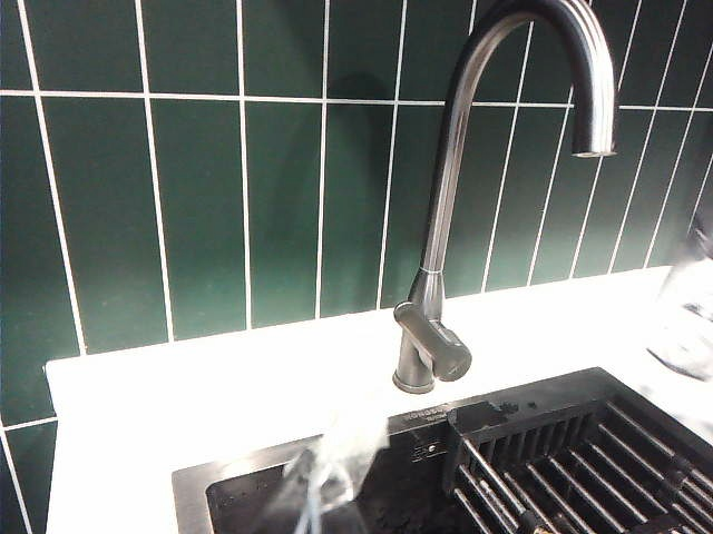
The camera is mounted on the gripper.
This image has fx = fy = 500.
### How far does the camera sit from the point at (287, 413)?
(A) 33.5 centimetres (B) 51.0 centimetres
(B)

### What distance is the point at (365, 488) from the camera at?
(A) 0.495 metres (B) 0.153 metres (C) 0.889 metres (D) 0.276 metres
(A)

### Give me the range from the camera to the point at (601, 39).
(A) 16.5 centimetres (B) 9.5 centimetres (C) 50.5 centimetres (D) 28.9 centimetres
(D)

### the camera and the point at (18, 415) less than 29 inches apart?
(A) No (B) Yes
(B)

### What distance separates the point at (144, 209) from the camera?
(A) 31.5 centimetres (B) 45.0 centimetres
(B)

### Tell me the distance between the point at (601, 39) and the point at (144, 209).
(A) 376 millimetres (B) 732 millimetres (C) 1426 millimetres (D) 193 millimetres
(A)

